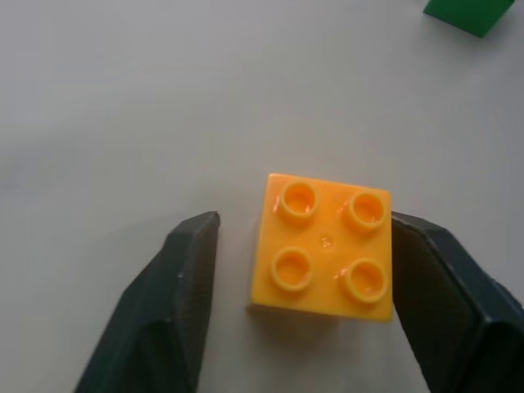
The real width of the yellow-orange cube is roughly 1.3 in.
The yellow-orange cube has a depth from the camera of 3.0 in.
